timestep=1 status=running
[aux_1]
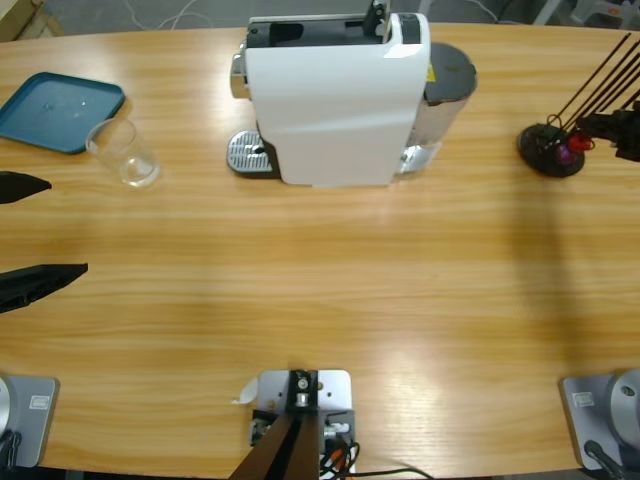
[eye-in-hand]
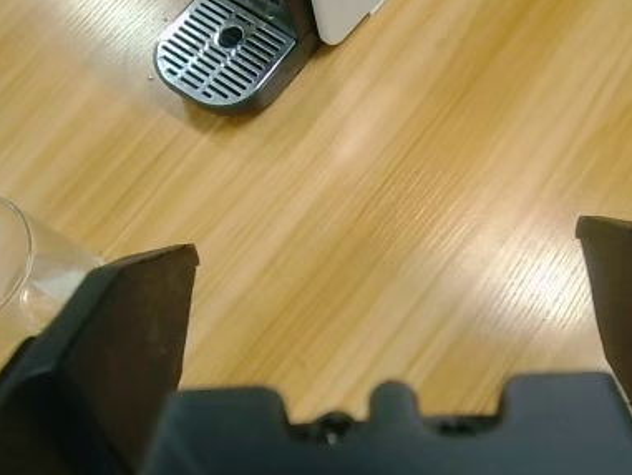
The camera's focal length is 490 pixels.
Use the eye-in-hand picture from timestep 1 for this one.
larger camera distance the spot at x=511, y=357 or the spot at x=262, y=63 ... spot at x=262, y=63
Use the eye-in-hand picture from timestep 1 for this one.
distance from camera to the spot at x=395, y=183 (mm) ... 337
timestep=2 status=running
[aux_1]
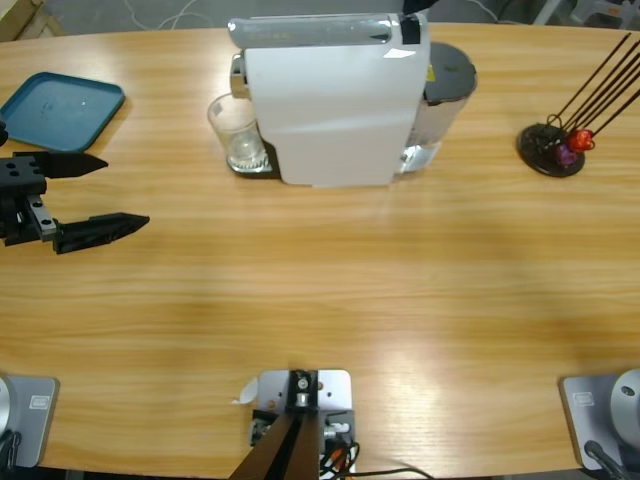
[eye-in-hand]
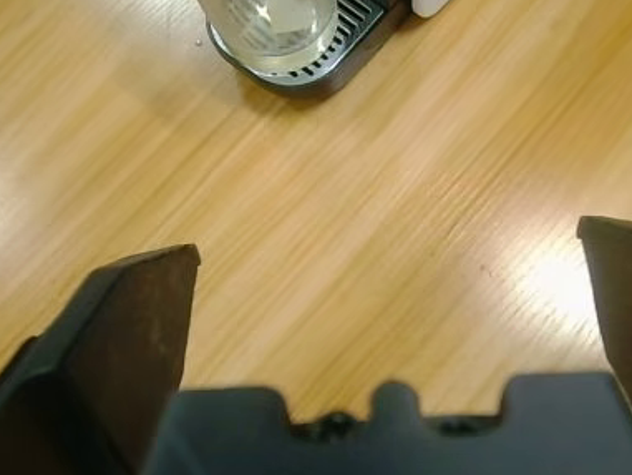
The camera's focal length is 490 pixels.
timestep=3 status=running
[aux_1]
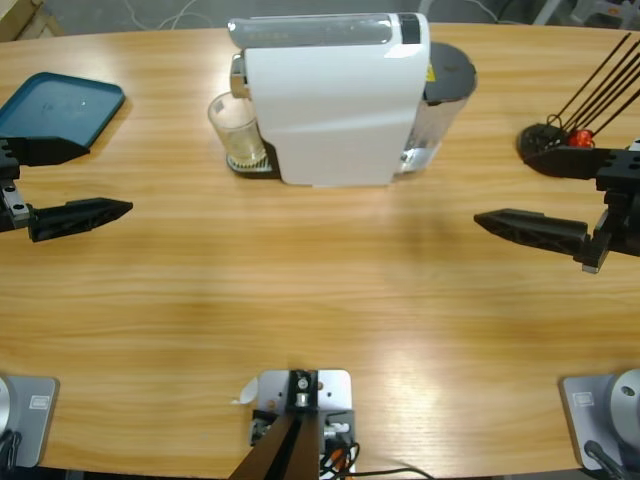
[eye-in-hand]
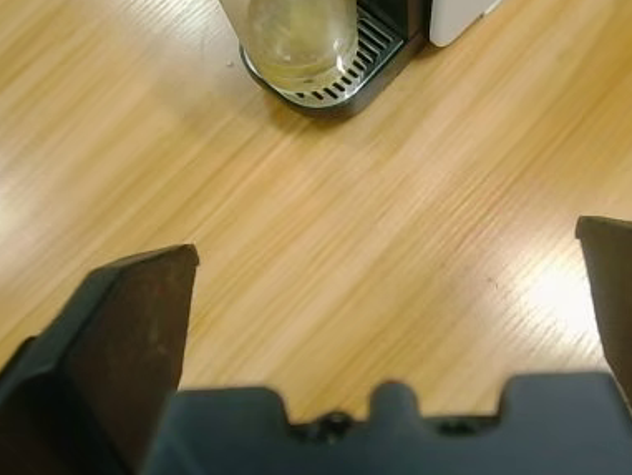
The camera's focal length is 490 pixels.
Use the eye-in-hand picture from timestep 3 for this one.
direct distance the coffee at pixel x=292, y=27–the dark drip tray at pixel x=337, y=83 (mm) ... 53
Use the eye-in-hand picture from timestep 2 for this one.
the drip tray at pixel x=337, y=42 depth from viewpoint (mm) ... 279
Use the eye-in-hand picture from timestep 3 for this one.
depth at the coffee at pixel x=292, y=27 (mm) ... 248
